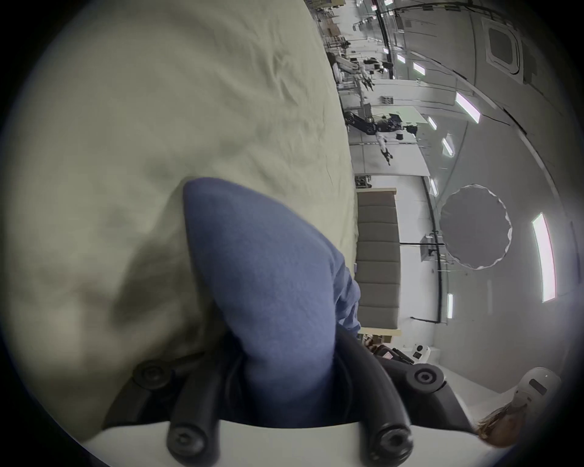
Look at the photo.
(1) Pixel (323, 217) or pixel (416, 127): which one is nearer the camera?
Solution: pixel (323, 217)
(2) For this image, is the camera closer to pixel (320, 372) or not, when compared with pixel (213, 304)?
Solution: Yes.
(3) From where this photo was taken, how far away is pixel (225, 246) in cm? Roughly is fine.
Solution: 6
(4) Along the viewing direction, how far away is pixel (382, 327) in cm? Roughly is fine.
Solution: 97
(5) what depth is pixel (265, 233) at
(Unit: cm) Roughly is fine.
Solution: 7
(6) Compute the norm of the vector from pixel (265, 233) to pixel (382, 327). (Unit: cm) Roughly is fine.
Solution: 128
